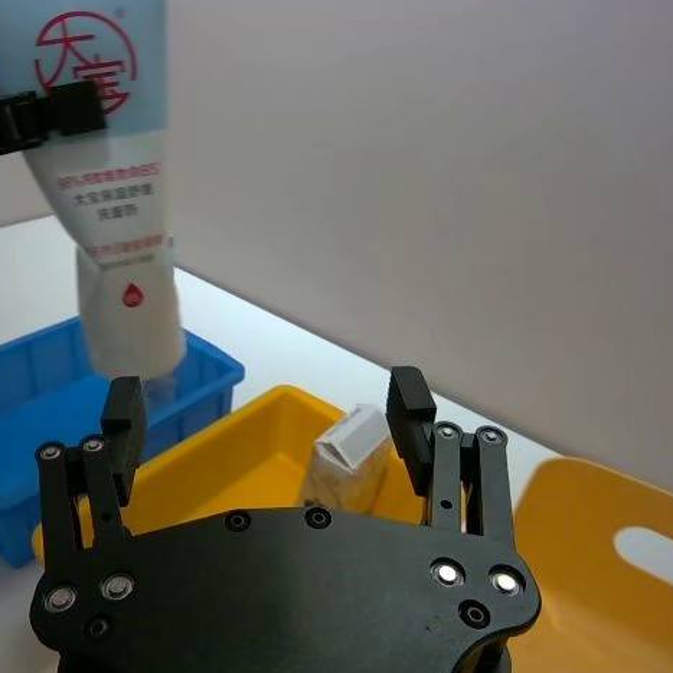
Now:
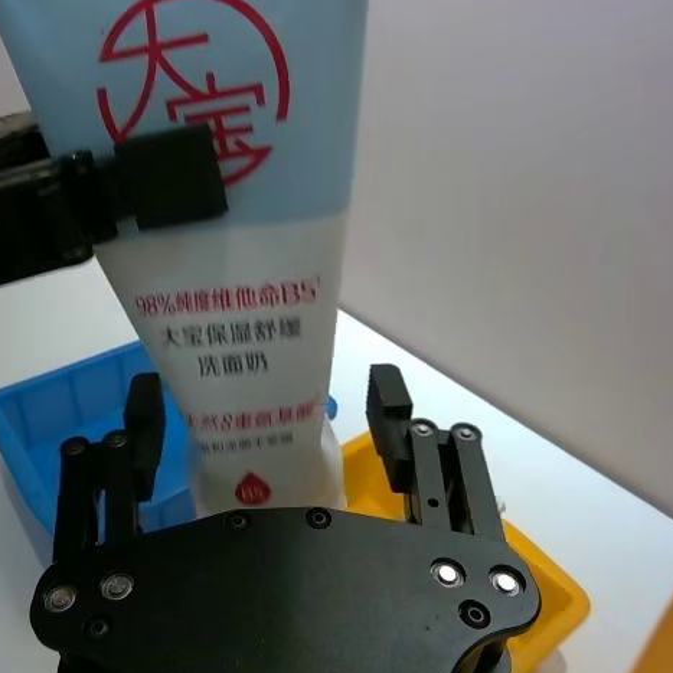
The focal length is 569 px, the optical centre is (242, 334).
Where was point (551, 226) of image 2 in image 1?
[415, 197]
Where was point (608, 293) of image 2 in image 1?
[466, 251]
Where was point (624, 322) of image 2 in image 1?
[481, 274]
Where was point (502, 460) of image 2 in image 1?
hidden
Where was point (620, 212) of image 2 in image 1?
[468, 180]
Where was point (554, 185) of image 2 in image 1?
[414, 161]
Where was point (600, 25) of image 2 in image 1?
[436, 23]
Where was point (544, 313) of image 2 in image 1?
[417, 275]
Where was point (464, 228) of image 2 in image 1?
[343, 206]
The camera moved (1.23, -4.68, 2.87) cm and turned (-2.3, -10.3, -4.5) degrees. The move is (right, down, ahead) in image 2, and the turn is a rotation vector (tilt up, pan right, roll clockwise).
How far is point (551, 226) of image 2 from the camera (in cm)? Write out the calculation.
In image 1: (415, 197)
Lens distortion: small
With the camera's turn undone = (415, 197) rotated by (2.3, 10.3, 4.5) degrees = (550, 180)
Disparity in y = 180 - 226 = -46 px
Pixels from centre = 180 - 334 = -154 px
Depth = (focal length * move down - pixels from centre * move ahead) / disparity = (569 * (-4.68) - (-154) * 2.87) / (-46) = (-2662.92 - (-441.98)) / (-46) = -2220.94 / (-46) = 48.3 cm
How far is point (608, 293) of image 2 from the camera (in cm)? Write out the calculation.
In image 1: (466, 251)
Lens distortion: small
With the camera's turn undone = (466, 251) rotated by (2.3, 10.3, 4.5) degrees = (604, 242)
Disparity in y = 242 - 293 = -51 px
Pixels from centre = 242 - 334 = -92 px
Depth = (focal length * move down - pixels from centre * move ahead) / disparity = (569 * (-4.68) - (-92) * 2.87) / (-51) = (-2662.92 - (-264.04)) / (-51) = -2398.88 / (-51) = 47.0 cm
